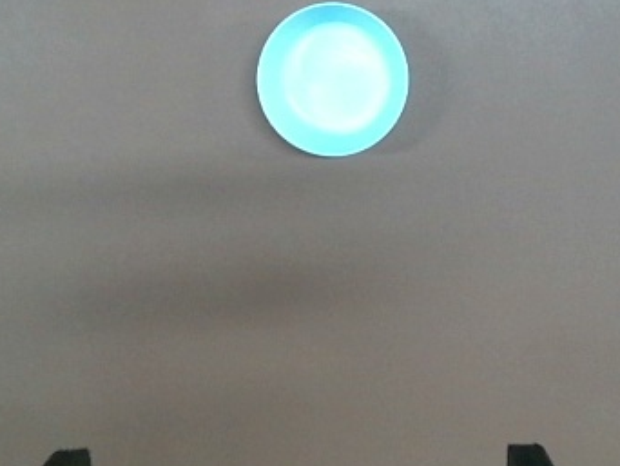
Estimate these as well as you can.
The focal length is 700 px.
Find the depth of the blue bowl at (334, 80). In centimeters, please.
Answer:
Roughly 58.1 cm from the viewpoint.
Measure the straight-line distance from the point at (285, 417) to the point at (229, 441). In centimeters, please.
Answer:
Approximately 6.0 cm.
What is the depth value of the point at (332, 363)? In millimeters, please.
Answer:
The point at (332, 363) sits about 646 mm away.
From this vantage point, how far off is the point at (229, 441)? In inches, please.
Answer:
The point at (229, 441) sits about 26.6 in away.
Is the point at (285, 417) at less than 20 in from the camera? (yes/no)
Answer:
no
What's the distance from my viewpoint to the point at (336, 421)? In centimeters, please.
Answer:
Somewhere near 65.9 cm.
